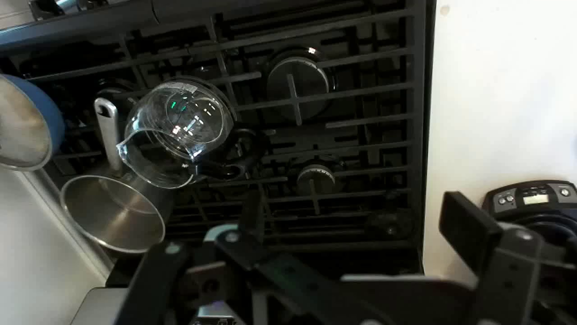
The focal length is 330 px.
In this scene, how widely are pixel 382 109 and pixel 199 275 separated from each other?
0.509m

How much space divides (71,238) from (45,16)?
535 millimetres

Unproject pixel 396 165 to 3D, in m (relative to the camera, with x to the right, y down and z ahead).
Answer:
(0.195, 0.003, 0.607)

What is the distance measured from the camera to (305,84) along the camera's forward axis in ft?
1.764

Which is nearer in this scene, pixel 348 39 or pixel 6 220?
pixel 348 39

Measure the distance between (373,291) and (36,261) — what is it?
926 mm

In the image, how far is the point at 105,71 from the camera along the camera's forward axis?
1.902 ft

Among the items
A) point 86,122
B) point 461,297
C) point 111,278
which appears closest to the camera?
point 461,297

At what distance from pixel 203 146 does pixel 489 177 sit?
506mm

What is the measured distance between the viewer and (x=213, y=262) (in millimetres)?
113

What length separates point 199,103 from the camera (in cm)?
48.2

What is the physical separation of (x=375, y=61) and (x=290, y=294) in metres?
0.497

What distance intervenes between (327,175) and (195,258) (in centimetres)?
52.6

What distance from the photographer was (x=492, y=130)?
0.550 meters

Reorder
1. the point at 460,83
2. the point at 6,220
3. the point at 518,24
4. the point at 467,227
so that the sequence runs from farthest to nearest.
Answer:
the point at 6,220
the point at 460,83
the point at 518,24
the point at 467,227

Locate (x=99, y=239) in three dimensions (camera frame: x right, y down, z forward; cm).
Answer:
(-38.0, 15.1, 66.0)

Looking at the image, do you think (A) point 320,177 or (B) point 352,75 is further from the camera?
(A) point 320,177

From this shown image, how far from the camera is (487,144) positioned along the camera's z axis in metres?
0.566

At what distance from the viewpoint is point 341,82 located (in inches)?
21.90

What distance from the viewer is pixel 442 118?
0.551 metres

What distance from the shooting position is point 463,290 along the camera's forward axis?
0.305ft

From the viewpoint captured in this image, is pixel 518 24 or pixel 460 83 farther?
pixel 460 83

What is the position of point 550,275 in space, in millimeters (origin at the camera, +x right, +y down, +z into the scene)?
(88, 38, 112)
